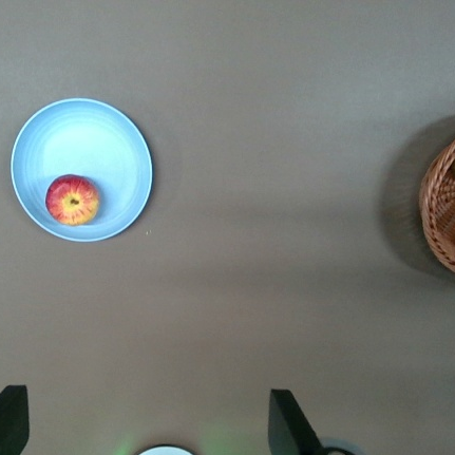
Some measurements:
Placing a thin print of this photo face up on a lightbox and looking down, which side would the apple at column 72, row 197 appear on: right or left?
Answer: Left.
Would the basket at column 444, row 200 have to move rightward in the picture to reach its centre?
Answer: No.
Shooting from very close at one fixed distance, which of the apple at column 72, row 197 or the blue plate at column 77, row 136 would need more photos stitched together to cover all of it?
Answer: The blue plate.
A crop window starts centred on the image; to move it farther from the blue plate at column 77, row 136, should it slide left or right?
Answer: Right.
